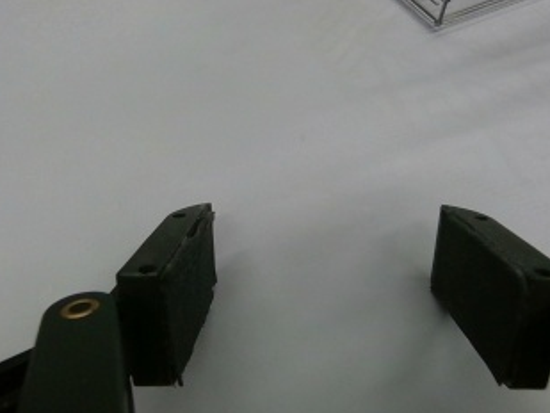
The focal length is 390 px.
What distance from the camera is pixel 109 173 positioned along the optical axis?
0.14m

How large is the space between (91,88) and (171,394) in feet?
0.40

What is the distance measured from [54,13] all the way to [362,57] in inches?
5.69

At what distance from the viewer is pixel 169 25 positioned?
0.17m

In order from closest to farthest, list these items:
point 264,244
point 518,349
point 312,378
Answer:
point 518,349 → point 312,378 → point 264,244

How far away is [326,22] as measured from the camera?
0.562 ft

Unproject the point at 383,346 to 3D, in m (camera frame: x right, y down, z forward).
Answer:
(0.029, 0.038, 0.103)

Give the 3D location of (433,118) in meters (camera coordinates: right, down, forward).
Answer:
(0.058, -0.032, 0.140)

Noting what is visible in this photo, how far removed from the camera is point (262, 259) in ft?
0.39

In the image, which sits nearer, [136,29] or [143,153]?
[143,153]

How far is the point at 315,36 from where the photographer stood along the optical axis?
166 millimetres

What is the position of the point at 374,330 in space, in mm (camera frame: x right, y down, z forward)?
(28, 34, 105)

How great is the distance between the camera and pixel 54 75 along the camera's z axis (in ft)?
0.53

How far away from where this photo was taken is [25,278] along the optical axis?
4.67 inches

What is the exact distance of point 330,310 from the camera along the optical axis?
107mm

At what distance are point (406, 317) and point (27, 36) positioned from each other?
19.5 cm

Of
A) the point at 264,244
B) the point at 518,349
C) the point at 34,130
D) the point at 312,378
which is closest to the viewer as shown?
the point at 518,349

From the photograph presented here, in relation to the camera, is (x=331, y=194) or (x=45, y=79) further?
(x=45, y=79)

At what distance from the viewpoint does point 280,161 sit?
13.3cm

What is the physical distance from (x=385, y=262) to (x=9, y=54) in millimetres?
178

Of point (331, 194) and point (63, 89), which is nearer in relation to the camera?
point (331, 194)

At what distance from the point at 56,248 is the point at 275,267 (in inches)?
2.74

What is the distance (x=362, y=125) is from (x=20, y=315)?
0.12m
